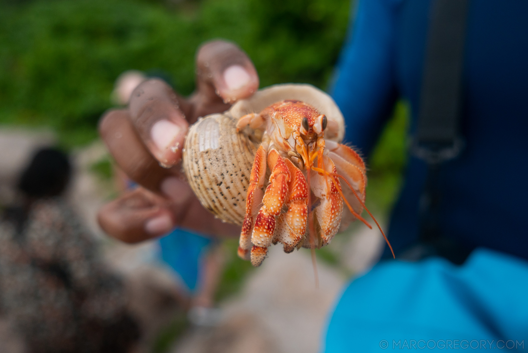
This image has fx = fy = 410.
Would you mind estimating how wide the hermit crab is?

about 5.9 centimeters

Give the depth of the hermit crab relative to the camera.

about 12.4 centimeters

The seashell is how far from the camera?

about 13.8 centimeters

